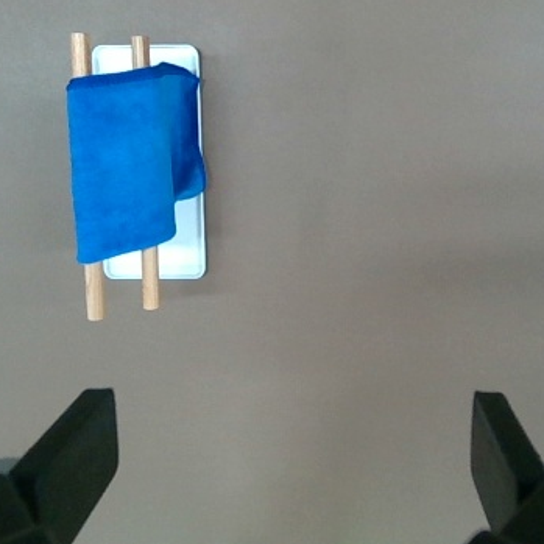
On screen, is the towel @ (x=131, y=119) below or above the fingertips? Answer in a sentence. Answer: In the frame, the towel @ (x=131, y=119) is above the fingertips.
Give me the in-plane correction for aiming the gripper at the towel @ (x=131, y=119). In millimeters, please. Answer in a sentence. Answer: The sideways and vertical offset from the gripper's axis to the towel is 155 mm left and 99 mm up.
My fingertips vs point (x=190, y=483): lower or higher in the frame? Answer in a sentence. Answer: The fingertips are higher in the frame.
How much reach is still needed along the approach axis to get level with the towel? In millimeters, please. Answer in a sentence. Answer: To be level with the towel, the gripper must still advance 341 mm.
